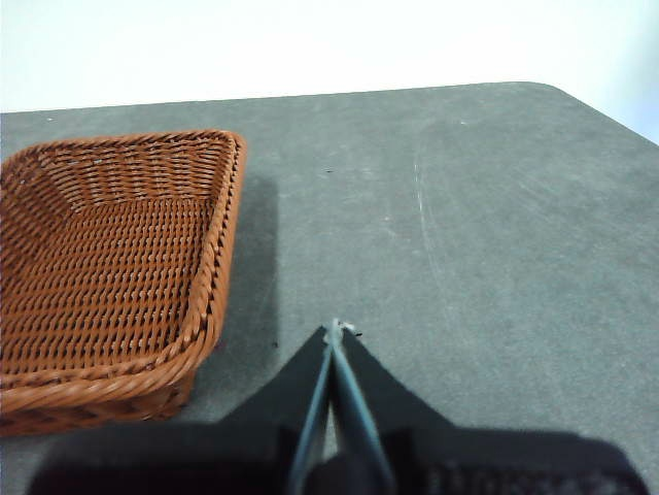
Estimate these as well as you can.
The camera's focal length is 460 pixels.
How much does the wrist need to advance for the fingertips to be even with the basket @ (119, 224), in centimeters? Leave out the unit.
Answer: 26.3
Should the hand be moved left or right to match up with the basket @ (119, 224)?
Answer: left
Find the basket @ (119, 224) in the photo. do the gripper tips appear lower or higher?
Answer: lower
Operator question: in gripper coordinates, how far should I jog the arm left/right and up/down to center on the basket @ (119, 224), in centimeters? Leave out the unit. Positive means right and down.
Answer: -18.1, 5.1
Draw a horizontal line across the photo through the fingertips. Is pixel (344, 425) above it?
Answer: no
